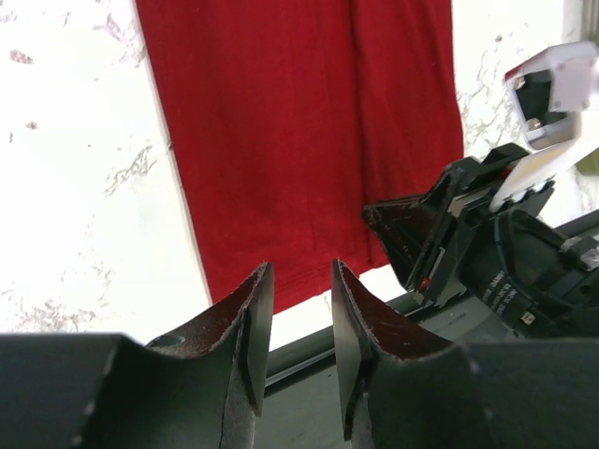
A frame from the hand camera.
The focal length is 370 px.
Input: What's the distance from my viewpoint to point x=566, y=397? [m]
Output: 0.031 m
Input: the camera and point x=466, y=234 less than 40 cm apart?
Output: yep
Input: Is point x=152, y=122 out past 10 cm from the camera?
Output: yep
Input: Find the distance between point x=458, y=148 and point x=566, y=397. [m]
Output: 0.350 m
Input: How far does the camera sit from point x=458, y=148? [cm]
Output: 34.7 cm
